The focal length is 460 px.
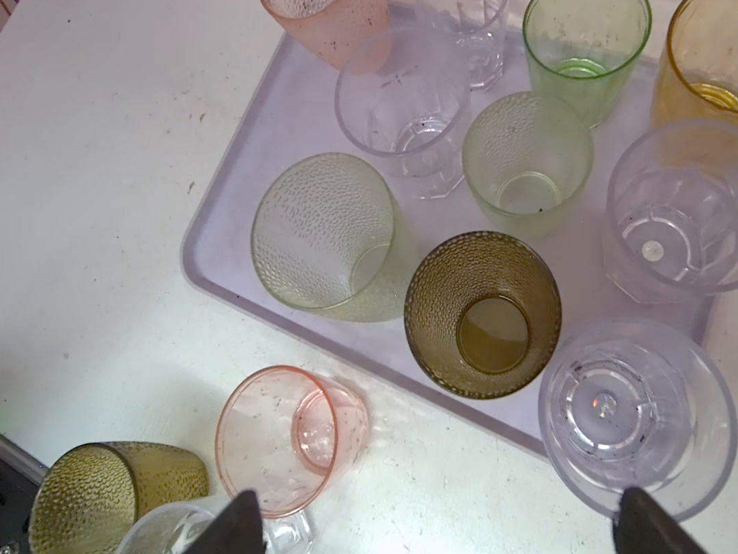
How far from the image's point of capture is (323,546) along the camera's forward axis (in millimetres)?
321

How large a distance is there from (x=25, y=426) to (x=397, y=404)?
315 millimetres

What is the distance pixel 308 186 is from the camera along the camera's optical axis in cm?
24.9

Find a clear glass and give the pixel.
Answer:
(636, 419)

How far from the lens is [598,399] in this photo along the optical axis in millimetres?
273

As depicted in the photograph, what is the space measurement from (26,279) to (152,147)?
15.6 centimetres

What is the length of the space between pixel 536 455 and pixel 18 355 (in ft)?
1.428

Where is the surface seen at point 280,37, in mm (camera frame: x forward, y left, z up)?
(430, 79, 208)

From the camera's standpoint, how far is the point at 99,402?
40.6cm

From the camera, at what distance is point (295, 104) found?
40.3cm

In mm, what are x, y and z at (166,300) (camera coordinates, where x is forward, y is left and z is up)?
(406, 162, -16)

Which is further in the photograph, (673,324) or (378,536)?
(378,536)

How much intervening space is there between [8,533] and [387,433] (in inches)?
11.74

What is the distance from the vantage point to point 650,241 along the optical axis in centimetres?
28.0

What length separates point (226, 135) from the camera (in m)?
0.424

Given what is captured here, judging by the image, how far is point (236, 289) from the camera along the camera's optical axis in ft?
1.256

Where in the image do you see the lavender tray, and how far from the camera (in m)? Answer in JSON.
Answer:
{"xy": [236, 143], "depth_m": 0.408}

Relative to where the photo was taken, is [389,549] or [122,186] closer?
[389,549]
